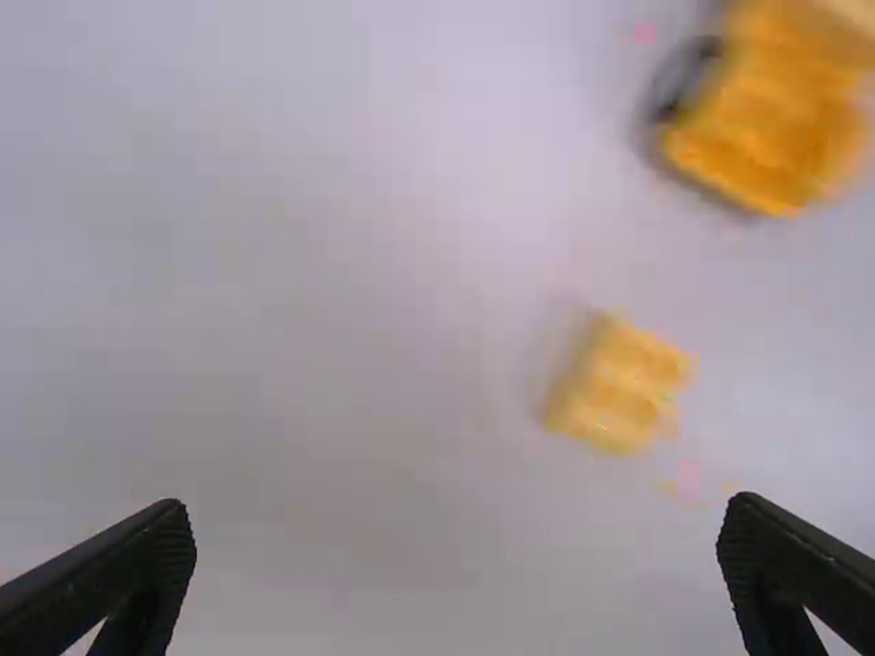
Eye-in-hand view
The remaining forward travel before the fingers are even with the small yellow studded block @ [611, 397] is 88 millimetres.
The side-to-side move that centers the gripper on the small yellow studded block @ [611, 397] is 56 millimetres to the right.
